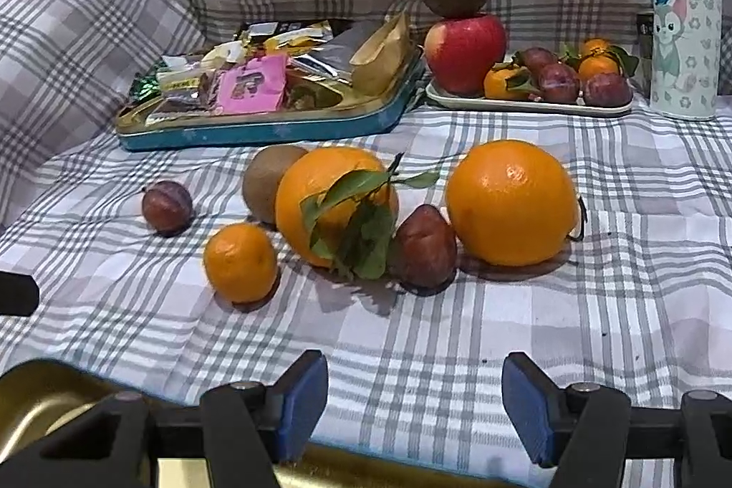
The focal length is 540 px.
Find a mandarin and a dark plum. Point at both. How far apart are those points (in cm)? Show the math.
Mandarin: at (241, 262), depth ≈ 28.0 cm
Dark plum: at (424, 246), depth ≈ 27.8 cm
Gap across the image ≈ 9.9 cm
Depth gap = 28.0 - 27.8 = 0.2 cm
Distance = √(gap across the image² + depth gap²) = √(9.9² + 0.2²) = 9.9 cm
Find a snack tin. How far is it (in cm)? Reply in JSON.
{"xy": [263, 121], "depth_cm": 44.1}
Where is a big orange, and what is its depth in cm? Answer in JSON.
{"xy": [334, 203], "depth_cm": 25.4}
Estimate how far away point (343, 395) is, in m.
0.24
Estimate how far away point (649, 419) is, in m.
0.09
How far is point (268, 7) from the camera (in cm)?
59.5
